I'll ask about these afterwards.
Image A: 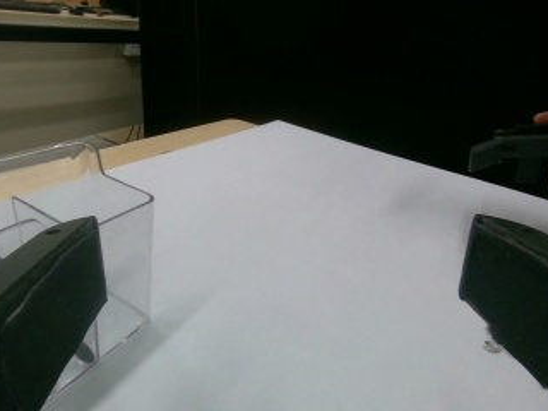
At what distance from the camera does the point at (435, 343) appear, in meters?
0.261 meters
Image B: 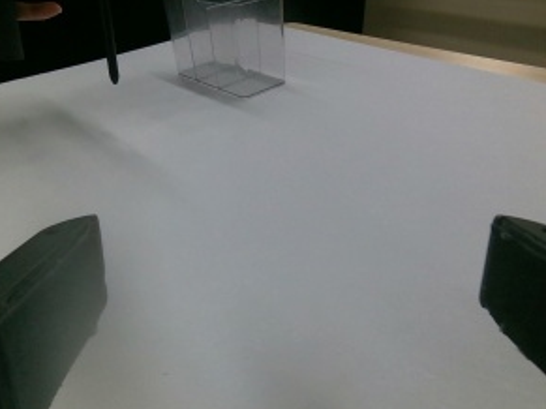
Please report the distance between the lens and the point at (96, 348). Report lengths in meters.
0.178 meters
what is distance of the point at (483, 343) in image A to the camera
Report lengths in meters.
0.270 meters
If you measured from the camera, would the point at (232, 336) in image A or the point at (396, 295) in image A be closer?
the point at (232, 336) in image A
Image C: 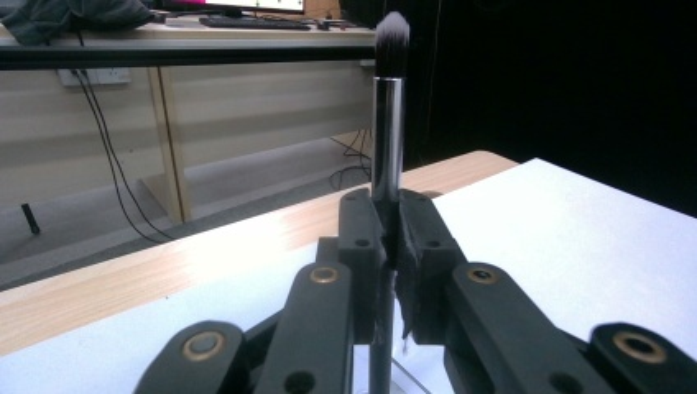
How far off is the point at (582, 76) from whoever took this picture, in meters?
1.103 meters
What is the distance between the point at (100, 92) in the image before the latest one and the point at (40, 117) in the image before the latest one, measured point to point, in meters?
0.071 meters
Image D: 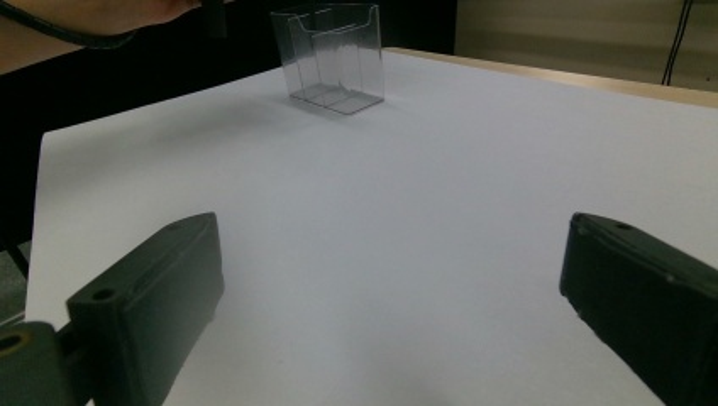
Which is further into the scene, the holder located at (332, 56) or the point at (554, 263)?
the holder located at (332, 56)
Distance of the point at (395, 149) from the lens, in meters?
0.322 meters
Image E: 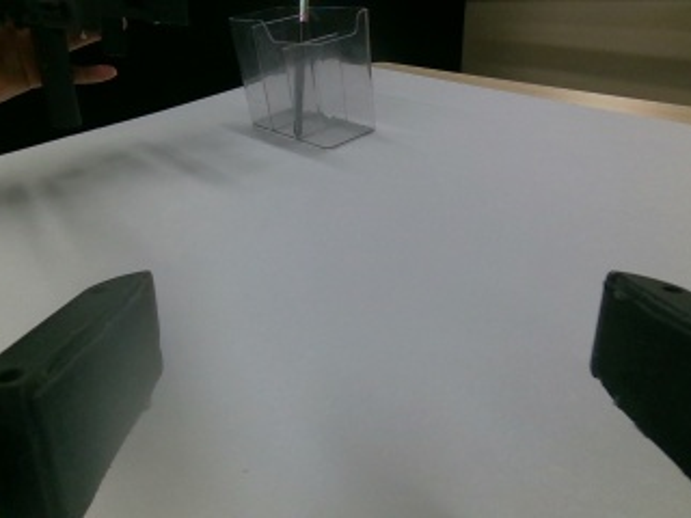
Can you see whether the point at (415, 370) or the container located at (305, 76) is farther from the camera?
the container located at (305, 76)
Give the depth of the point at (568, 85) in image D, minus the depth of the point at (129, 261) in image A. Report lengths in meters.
0.210 meters
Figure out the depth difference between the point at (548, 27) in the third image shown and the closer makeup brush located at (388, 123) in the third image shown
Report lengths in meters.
1.067 meters
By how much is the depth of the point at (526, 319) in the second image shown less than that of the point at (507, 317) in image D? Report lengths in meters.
0.095 meters
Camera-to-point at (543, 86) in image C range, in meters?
1.210 meters
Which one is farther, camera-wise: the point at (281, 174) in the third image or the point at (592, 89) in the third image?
the point at (281, 174) in the third image
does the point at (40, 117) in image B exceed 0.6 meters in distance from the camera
no
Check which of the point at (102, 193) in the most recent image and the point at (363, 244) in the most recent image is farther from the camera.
the point at (102, 193) in the most recent image
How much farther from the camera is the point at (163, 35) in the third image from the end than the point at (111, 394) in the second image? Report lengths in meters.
0.956 meters
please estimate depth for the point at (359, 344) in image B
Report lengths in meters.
0.171 meters
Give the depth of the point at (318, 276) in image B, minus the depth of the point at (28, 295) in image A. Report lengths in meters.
0.145 meters
